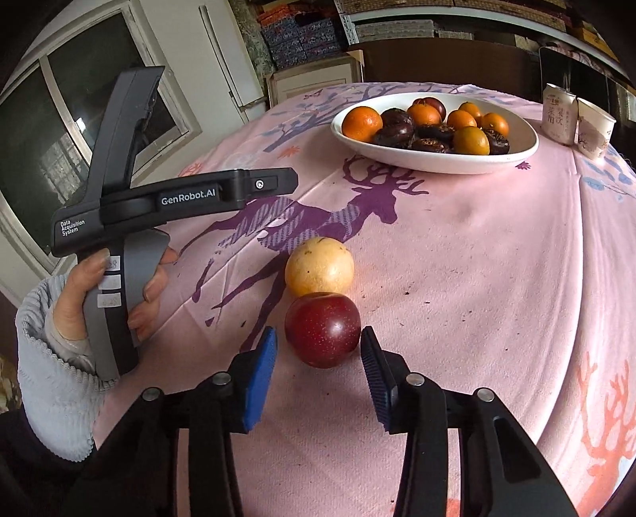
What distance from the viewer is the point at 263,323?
0.507ft

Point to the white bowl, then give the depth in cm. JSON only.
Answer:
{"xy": [433, 159], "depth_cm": 16.5}

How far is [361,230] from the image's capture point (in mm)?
182

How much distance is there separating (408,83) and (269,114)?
36.1cm

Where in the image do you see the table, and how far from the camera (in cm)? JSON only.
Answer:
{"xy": [477, 259], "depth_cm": 13.8}

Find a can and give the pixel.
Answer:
(558, 113)

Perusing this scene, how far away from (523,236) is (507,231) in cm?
1.5

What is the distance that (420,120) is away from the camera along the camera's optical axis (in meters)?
0.22

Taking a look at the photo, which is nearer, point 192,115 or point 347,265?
point 347,265

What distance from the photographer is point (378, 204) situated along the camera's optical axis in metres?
0.20

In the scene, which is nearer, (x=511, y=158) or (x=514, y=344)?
(x=514, y=344)

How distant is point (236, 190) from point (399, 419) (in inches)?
4.51

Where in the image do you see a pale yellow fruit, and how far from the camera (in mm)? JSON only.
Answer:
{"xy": [319, 265], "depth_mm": 133}

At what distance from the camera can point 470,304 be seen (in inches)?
4.82

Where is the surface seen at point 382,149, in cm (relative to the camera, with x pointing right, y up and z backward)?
(5.2, 10.2, -18.3)

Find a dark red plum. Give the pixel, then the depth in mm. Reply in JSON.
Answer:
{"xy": [323, 329], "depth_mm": 108}

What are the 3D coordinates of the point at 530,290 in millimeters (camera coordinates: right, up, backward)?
(132, -12, -111)

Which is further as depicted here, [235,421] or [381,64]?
[381,64]

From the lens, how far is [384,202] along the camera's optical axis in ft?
0.64

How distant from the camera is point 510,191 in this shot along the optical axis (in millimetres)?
164

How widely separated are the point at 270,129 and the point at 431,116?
1.063ft

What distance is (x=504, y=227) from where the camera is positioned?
5.72 inches
